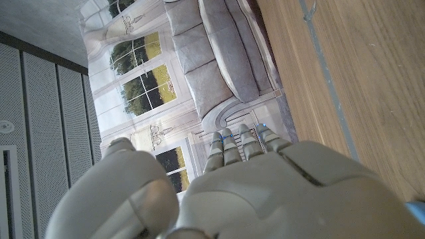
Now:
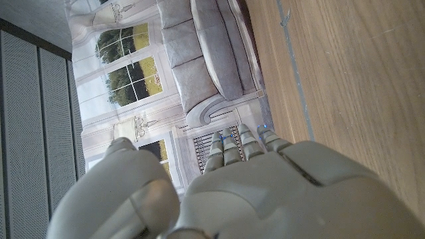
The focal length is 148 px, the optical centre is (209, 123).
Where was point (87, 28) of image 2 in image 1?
[101, 42]
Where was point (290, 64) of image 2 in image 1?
[317, 60]
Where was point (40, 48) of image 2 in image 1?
[58, 65]
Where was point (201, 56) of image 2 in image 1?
[213, 60]
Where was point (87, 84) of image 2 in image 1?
[103, 97]
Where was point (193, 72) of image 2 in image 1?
[206, 76]
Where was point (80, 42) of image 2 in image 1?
[94, 57]
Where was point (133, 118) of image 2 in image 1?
[148, 127]
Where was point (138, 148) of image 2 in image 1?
[155, 156]
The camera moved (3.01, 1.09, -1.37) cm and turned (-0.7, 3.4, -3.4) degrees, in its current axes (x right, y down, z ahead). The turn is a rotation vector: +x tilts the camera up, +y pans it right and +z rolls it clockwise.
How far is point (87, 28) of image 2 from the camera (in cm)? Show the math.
Same point in image 1: (101, 42)
Lens distortion: small, but non-square pixels can throw off triangulation
Depth by eye ≈ 71.8 cm
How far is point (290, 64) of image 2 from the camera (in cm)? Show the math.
Same point in image 1: (317, 60)
Lens distortion: small, but non-square pixels can throw off triangulation
Depth by eye ≈ 33.0 cm
